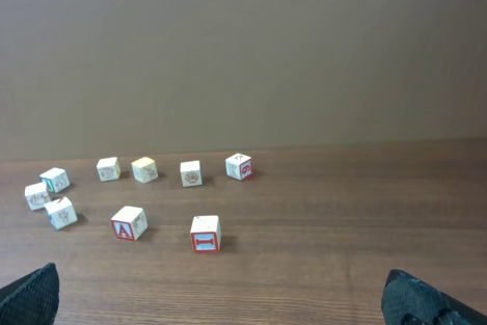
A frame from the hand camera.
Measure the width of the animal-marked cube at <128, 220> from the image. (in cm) 4.2
